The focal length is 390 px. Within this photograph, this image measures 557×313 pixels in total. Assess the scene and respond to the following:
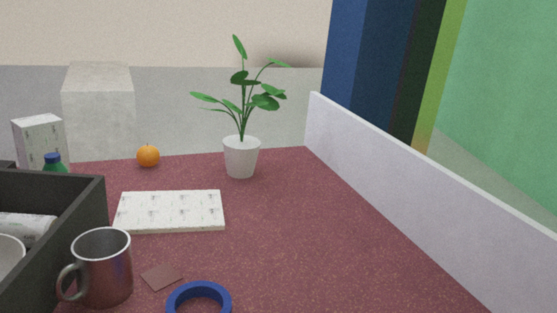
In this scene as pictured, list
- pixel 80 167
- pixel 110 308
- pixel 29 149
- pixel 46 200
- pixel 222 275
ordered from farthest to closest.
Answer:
pixel 80 167 > pixel 29 149 > pixel 46 200 > pixel 222 275 > pixel 110 308

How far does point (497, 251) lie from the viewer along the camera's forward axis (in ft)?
2.181

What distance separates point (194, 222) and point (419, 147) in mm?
2159

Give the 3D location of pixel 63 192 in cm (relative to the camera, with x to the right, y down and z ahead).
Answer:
(-42.3, 7.1, 76.1)

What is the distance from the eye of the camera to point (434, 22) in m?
1.527

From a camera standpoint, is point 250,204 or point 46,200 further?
point 250,204

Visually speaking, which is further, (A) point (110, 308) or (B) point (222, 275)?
(B) point (222, 275)

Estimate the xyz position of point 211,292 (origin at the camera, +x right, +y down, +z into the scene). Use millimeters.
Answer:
(-112, 228, 647)

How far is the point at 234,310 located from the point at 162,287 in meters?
0.132

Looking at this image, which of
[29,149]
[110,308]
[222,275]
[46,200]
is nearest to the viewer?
[110,308]

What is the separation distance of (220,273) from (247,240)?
0.375 ft

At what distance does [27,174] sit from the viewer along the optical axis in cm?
74.4

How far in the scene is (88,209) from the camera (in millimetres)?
700

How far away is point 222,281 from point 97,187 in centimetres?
29.5

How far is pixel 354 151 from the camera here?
104.3cm

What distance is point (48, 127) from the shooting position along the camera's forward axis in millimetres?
901

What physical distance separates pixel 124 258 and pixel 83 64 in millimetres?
2324

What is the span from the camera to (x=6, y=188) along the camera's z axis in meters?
0.756

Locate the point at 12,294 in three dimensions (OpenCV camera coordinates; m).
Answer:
(-0.339, 0.176, 0.494)

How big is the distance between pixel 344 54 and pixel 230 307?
1.396 meters

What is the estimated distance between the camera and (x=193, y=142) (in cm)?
284.7

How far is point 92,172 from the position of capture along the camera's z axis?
1011mm
